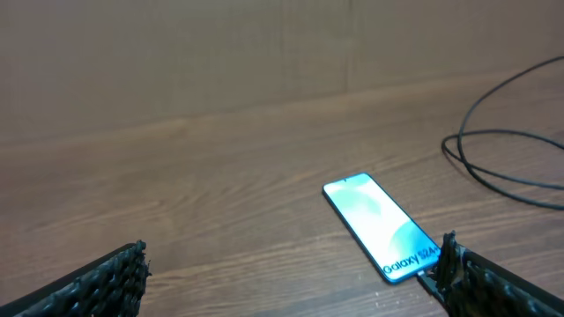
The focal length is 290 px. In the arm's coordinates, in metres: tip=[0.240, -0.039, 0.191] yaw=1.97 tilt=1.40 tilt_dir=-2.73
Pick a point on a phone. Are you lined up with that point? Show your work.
Phone: at (402, 251)
Where the gripper would land, going straight down: below the image
Error right in the image ~ 0.125 m
Error up in the image ~ 0.137 m
Image right, in the arm's axes = (cos(yaw), sin(yaw)) = (cos(1.97), sin(1.97)) = (-0.389, 0.921)
Image up, in the arm's axes = (-sin(yaw), cos(yaw)) = (-0.921, -0.389)
Move = error right * image right + error up * image up = 0.125 * (-0.389, 0.921) + 0.137 * (-0.921, -0.389) = (-0.175, 0.062) m
New position = tip + move = (0.240, -0.039) + (-0.175, 0.062) = (0.065, 0.023) m
Length of the move = sqrt((-0.175)**2 + 0.062**2) = 0.186 m
Lined up (within 0.02 m)? 0.186 >= 0.02, so no
